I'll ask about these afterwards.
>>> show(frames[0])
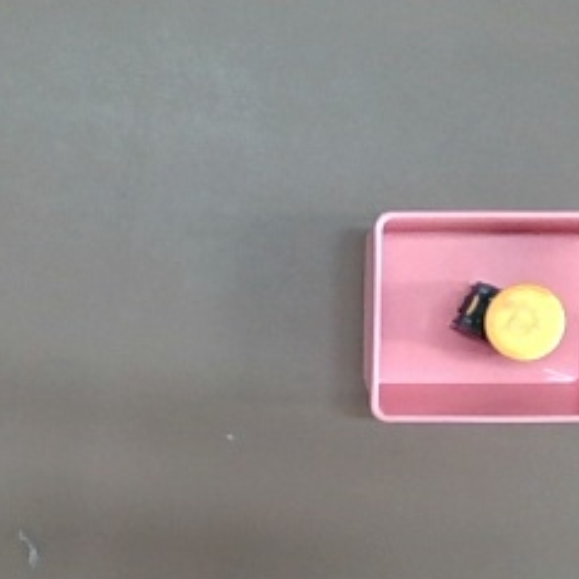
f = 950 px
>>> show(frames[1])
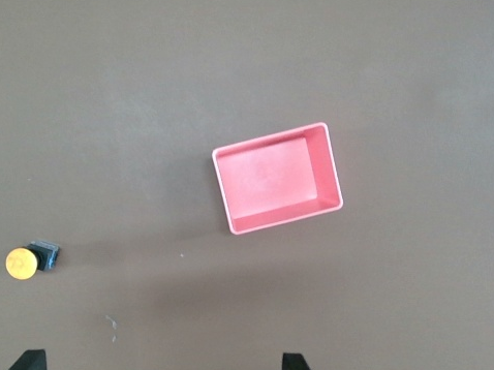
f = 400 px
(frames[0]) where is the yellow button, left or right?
Right.

